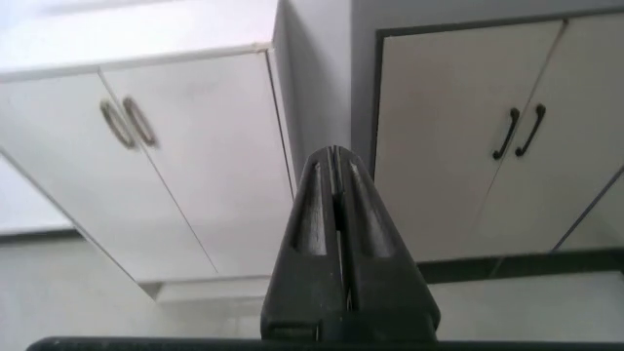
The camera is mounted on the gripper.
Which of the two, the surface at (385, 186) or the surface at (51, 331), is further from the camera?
surface at (51, 331)
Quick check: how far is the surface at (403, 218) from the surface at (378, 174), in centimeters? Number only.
19.8
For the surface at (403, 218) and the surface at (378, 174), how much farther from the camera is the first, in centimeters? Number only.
13.4
